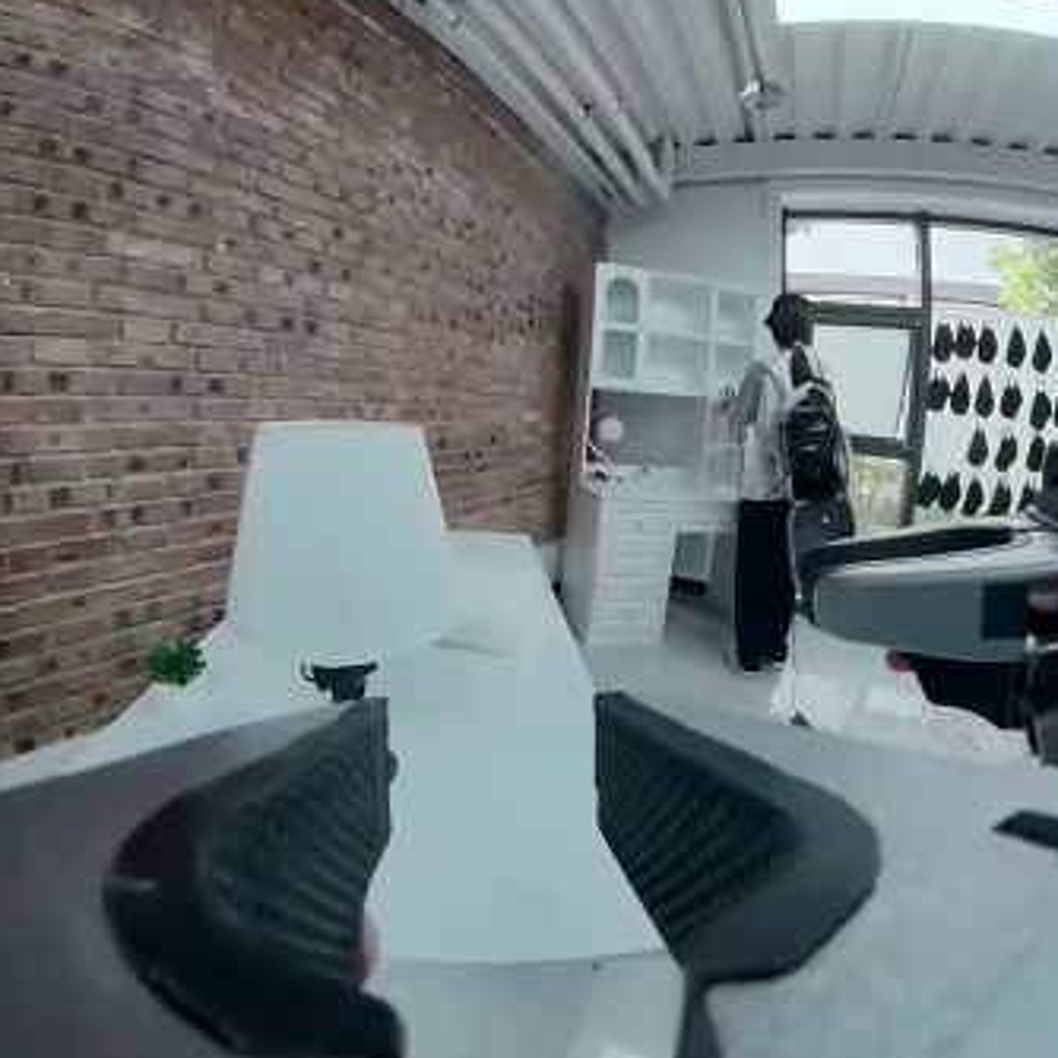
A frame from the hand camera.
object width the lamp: 0.18m
